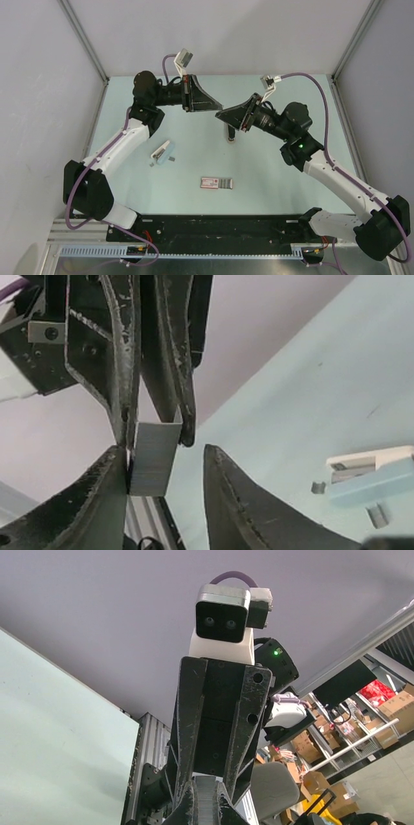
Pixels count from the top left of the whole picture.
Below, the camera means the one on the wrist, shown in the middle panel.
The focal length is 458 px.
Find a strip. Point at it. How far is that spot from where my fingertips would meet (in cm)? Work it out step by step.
Where the fingertips would meet: at (164, 452), depth ≈ 14.9 cm
Strip: at (159, 457), depth ≈ 14.0 cm
Forward = object depth - fingertip depth = 14.0 - 14.9 = -0.9 cm
Right of the fingertips ≈ -0.2 cm
Down from the fingertips ≈ 0.0 cm
Distance = sqrt(forward^2 + right^2 + down^2) = sqrt((-0.9)^2 + (-0.2)^2 + 0.0^2) = 0.9 cm
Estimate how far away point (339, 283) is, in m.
0.774
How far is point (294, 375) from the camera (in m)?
0.714
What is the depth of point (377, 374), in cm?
59.5
